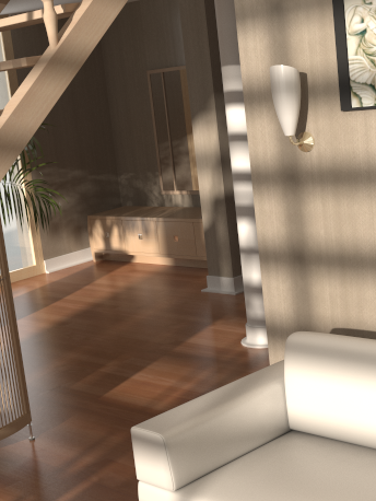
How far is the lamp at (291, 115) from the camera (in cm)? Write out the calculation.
Edge pixels: (291, 66), (301, 150)
True size ≈ 32.9 cm
Apparent size = sqrt((301 - 291)^2 + (150 - 66)^2) = 85 px
Focal length ≈ 970 px
Depth = focal length * true size / apparent size = 970 * 32.9 / 85 = 375.4 cm
